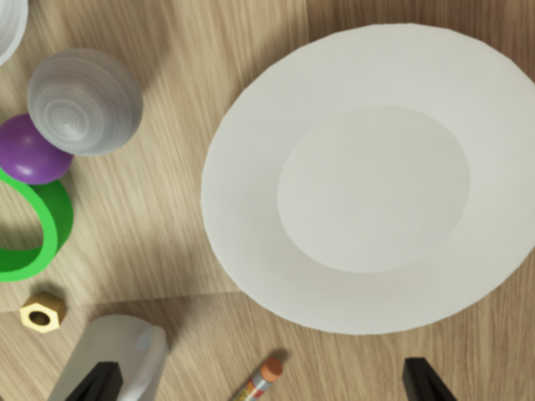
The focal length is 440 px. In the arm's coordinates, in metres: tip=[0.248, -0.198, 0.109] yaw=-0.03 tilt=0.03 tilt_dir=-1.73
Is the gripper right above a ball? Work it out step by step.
Ball: pixel (84, 102)
Going straight down, the gripper lands at: (274, 163)
Gap right in the picture ≈ -0.083 m
Gap up in the picture ≈ 0.055 m
Picture right, in the arm's axes = (cos(yaw), sin(yaw)) = (cos(-0.03), sin(-0.03)) = (1.000, -0.030)
Picture up, in the arm's axes = (-sin(yaw), cos(yaw)) = (0.030, 1.000)
Move = gap right × picture right + gap up × picture up = -0.083 × (1.000, -0.030) + 0.055 × (0.030, 1.000) = (-0.081, 0.057) m
New position = tip + move = (0.248, -0.198) + (-0.081, 0.057) = (0.167, -0.141) m
Distance to move = √((-0.081)² + 0.057²) = 0.099 m
Lined up (within 0.02 m)? 0.099 ≥ 0.02, so no
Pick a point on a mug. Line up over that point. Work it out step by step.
Mug: pixel (120, 347)
Going straight down, the gripper lands at: (274, 163)
Gap right in the picture ≈ -0.113 m
Gap up in the picture ≈ -0.130 m
Picture right, in the arm's axes = (cos(yaw), sin(yaw)) = (cos(-0.03), sin(-0.03)) = (1.000, -0.030)
Picture up, in the arm's axes = (-sin(yaw), cos(yaw)) = (0.030, 1.000)
Move = gap right × picture right + gap up × picture up = -0.113 × (1.000, -0.030) + (-0.130) × (0.030, 1.000) = (-0.117, -0.127) m
New position = tip + move = (0.248, -0.198) + (-0.117, -0.127) = (0.131, -0.325) m
Distance to move = √((-0.117)² + (-0.127)²) = 0.173 m
Already lined up (within 0.02 m)? 0.173 ≥ 0.02, so no
